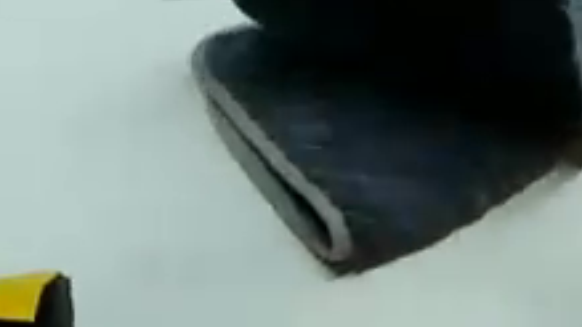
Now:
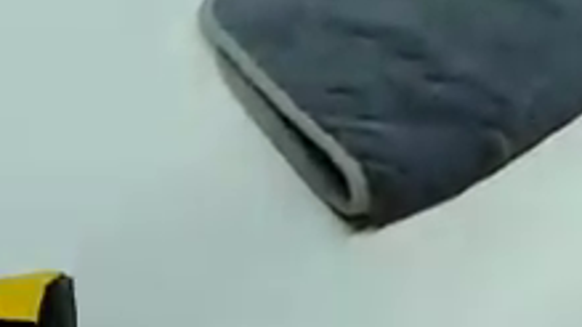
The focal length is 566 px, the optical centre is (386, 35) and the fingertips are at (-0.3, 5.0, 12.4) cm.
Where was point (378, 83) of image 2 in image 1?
[362, 135]
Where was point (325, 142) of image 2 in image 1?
[310, 192]
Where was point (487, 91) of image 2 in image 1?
[466, 142]
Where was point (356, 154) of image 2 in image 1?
[339, 205]
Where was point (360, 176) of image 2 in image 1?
[342, 226]
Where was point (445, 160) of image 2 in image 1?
[425, 210]
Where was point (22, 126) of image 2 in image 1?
[14, 159]
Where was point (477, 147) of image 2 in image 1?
[456, 197]
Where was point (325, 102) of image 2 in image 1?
[311, 154]
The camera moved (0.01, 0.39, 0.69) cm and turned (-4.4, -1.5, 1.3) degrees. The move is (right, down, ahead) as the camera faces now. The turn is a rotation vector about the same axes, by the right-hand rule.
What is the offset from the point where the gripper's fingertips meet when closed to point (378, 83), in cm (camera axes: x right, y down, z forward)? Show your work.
Same point in image 1: (362, 135)
Lens distortion: small
Corrected for the turn = (362, 135) rotated by (4.4, 1.5, -1.3) degrees = (379, 91)
Shift in y = 91 - 83 = 8 px, too small to triangulate
Depth by eye: about 22.3 cm
Right of the camera = (x - centre x) * depth / focal length = (378 - 386) * 22.3 / 566 = -0.3 cm
Down from the camera = (y - centre y) * depth / focal length = (83 - 35) * 22.3 / 566 = 1.9 cm
From the fingertips = (right, down, depth) - fingertips = (-0.3, 1.9, 22.3) - (-0.3, 5.0, 12.4) = (0.0, -3.1, 9.9) cm
Between the fingers? no
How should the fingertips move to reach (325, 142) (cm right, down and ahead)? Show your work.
Same point in image 1: (310, 192)
Lens distortion: small
Corrected for the turn = (310, 192) rotated by (4.4, 1.5, -1.3) degrees = (329, 147)
Shift in y = 147 - 142 = 5 px, too small to triangulate
Depth by eye: about 19.1 cm
Right of the camera = (x - centre x) * depth / focal length = (325 - 386) * 19.1 / 566 = -2.1 cm
Down from the camera = (y - centre y) * depth / focal length = (142 - 35) * 19.1 / 566 = 3.6 cm
From the fingertips = (right, down, depth) - fingertips = (-2.1, 3.6, 19.1) - (-0.3, 5.0, 12.4) = (-1.8, -1.4, 6.7) cm
Between the fingers? no
